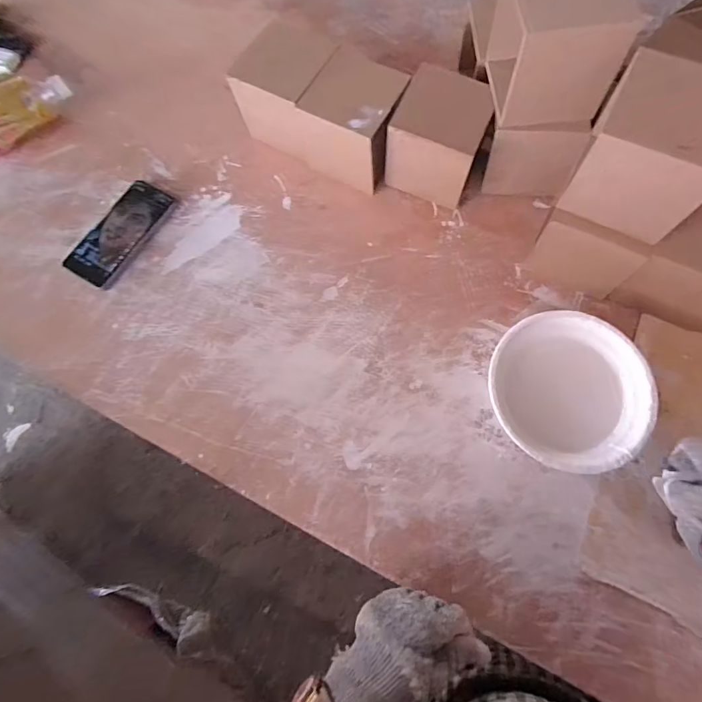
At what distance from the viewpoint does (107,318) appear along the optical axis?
584mm

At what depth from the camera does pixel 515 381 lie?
0.481 meters

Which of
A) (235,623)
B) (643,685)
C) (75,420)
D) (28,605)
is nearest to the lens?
(643,685)

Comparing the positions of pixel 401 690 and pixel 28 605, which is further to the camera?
pixel 28 605

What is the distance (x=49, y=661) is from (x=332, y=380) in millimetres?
837

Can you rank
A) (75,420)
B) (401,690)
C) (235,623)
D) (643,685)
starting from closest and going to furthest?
(401,690) < (643,685) < (235,623) < (75,420)

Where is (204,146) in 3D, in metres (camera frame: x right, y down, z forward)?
(-0.224, -0.315, 0.644)

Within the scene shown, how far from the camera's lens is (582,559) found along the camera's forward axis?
1.471ft

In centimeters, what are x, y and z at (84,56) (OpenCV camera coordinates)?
(-45.1, -50.3, 71.8)

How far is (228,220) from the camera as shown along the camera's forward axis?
23.73 inches

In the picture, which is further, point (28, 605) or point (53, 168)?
point (28, 605)

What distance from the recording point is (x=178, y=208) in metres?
0.609

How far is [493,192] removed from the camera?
0.571 m

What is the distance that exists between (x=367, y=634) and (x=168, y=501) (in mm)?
1066

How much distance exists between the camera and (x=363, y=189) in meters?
0.588

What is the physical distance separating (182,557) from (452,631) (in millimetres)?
1072

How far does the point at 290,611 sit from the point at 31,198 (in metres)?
1.097

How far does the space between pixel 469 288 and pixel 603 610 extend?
0.381 metres

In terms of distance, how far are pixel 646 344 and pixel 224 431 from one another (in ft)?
1.741

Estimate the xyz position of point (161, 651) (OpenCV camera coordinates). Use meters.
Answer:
(-0.458, 0.727, 1.114)

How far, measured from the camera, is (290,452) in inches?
20.06

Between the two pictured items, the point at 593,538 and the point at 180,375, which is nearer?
the point at 593,538

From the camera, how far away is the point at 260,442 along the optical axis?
518 millimetres
